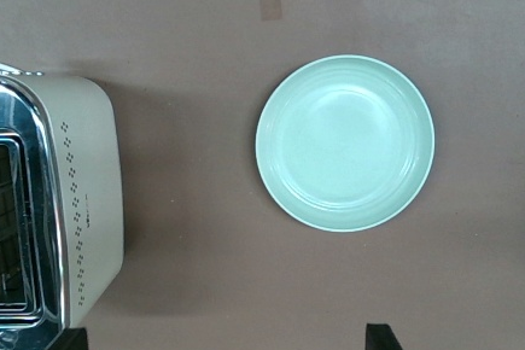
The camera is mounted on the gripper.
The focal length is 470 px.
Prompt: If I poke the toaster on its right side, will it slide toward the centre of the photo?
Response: no

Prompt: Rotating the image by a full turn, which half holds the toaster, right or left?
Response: left

